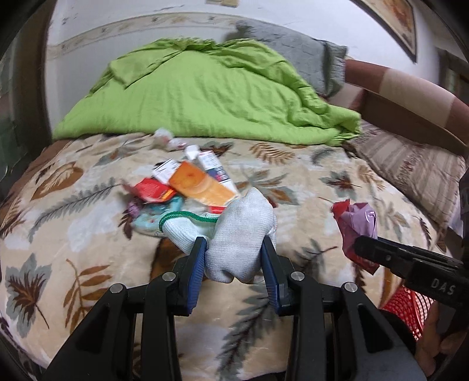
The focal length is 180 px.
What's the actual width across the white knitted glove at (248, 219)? approx. 3.5 centimeters
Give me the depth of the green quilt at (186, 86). approx. 53.4 centimeters
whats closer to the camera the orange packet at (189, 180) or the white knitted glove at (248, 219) the white knitted glove
